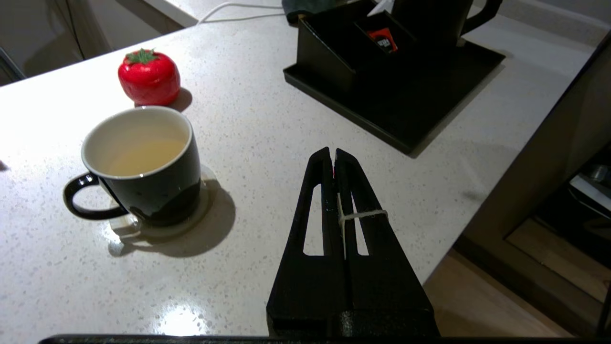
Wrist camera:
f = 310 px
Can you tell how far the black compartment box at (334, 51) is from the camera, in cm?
Around 43.0 cm.
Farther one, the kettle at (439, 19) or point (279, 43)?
Point (279, 43).
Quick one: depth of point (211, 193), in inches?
Around 14.2 in.
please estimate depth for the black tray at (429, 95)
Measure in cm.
Around 50.8 cm.
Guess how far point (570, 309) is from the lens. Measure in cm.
Around 107.0 cm.
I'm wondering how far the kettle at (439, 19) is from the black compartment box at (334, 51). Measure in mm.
Around 212 mm.
